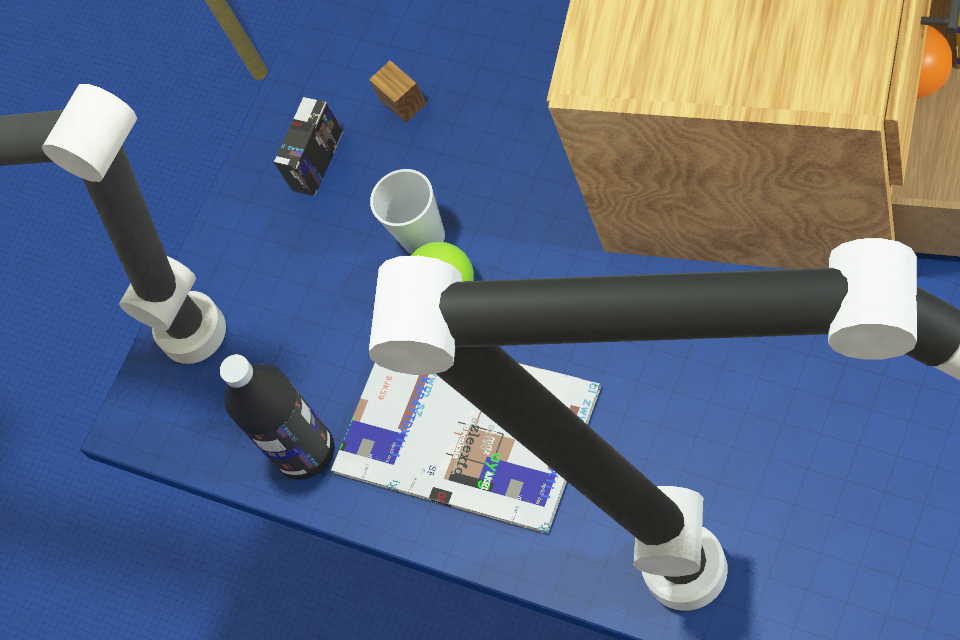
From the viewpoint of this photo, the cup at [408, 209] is 2.17 metres away.
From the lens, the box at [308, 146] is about 2.19 metres away.
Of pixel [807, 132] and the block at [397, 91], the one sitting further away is the block at [397, 91].
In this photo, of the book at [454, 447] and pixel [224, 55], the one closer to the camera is the book at [454, 447].
